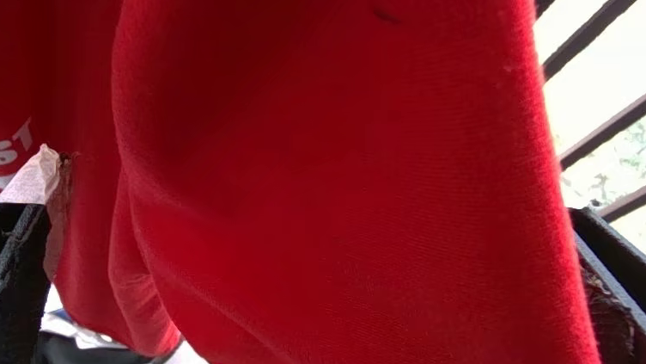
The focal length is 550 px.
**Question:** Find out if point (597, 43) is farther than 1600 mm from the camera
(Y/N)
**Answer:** N.

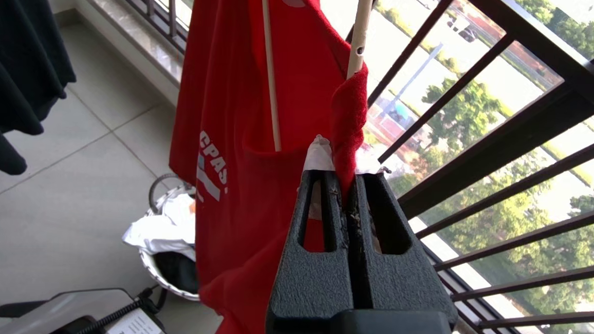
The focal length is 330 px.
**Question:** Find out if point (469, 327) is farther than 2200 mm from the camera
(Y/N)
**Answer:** N.

